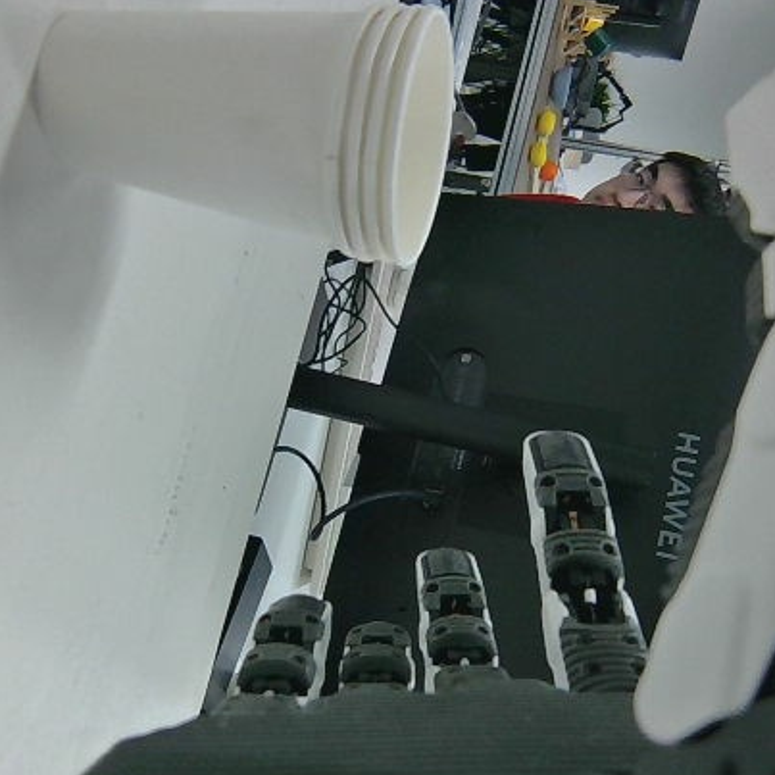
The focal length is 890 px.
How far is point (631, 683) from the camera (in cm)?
17.6
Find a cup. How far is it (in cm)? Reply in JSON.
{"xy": [304, 122], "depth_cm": 25.8}
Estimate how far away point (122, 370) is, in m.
0.377
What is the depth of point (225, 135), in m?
0.269
